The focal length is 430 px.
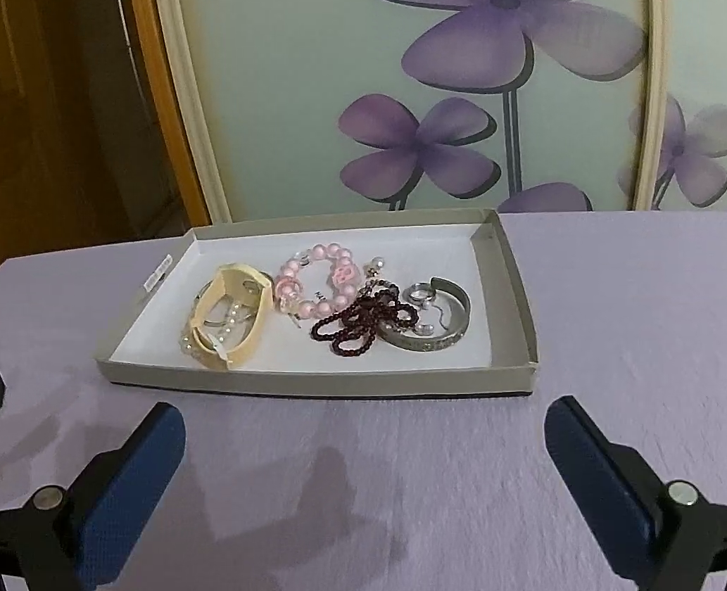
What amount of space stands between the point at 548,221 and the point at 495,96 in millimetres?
355

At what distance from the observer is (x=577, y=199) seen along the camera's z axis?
2.409 feet

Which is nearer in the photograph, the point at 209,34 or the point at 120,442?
the point at 120,442

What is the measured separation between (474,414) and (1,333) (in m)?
0.482

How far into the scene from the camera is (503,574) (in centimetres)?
16.1

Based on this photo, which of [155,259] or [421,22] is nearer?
[155,259]

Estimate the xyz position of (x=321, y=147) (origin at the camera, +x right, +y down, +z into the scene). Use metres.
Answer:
(-0.073, -0.258, 0.727)

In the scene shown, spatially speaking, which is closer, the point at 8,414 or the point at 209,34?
the point at 8,414

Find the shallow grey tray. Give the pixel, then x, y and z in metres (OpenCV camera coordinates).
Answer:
(317, 380), at (-0.027, 0.049, 0.247)

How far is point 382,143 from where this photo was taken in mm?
712

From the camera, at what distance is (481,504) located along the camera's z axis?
192mm

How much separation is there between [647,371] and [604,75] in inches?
23.23

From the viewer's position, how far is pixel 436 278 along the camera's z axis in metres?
0.319

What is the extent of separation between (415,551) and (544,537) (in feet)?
0.204

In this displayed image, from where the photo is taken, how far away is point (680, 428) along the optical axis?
19.8 cm

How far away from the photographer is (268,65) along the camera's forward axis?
639 millimetres

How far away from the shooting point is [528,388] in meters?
0.234

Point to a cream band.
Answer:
[254,329]

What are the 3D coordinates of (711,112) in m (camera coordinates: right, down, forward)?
(0.698, -0.357, 0.600)

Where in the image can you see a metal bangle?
(453, 331)

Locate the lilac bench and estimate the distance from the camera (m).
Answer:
(683, 329), 0.257 m
